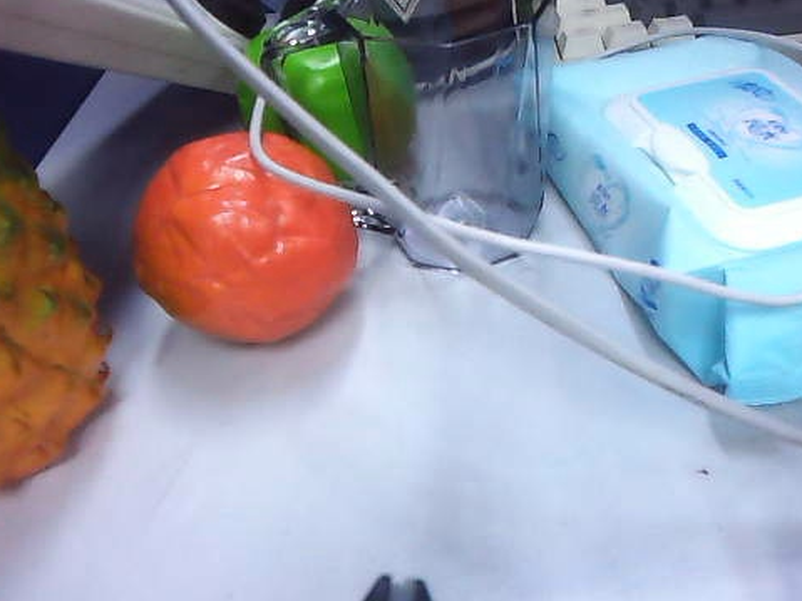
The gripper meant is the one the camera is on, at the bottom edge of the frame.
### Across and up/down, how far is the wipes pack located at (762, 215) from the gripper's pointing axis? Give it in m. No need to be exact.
It's 0.11 metres right and 0.03 metres down.

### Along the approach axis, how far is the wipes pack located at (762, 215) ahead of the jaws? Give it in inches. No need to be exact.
7 inches.

